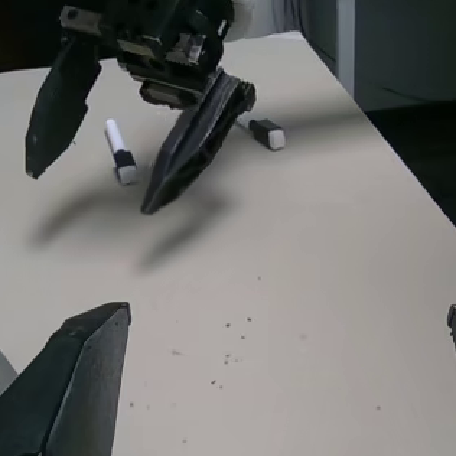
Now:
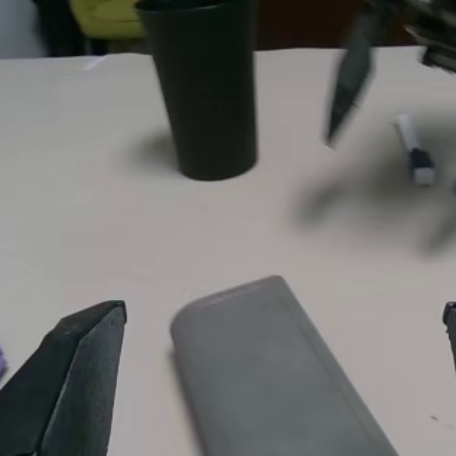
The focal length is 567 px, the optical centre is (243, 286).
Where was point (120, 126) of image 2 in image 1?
out of view
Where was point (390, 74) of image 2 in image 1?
[102, 84]
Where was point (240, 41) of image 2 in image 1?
out of view
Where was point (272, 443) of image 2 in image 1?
out of view
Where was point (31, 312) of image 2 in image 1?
out of view
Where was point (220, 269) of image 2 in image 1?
out of view
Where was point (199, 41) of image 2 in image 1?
out of view
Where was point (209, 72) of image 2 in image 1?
out of view
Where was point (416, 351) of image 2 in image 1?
hidden
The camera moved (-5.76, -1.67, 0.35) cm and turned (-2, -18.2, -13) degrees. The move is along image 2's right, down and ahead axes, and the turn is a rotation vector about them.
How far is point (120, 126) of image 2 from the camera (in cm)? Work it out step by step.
Match in image 1: out of view, so can't triangulate
Estimated depth ≈ 53.6 cm
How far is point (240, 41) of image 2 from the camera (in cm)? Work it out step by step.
Match in image 1: out of view, so can't triangulate
Estimated depth ≈ 36.4 cm
